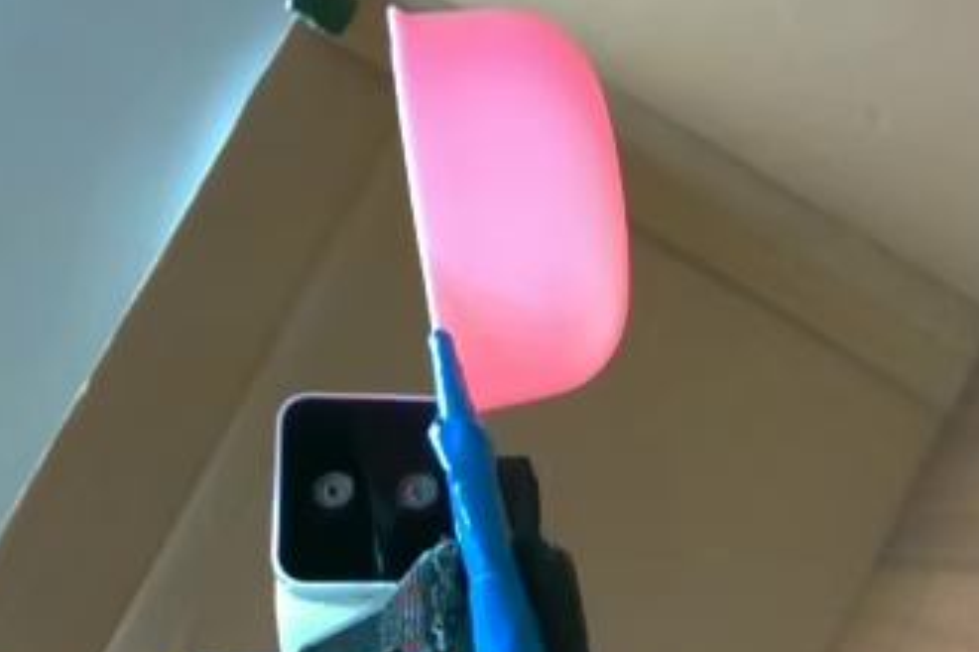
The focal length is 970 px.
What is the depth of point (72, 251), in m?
2.184
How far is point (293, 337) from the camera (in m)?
0.910
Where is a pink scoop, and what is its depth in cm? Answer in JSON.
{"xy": [495, 78], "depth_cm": 16.1}
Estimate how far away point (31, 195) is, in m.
2.181
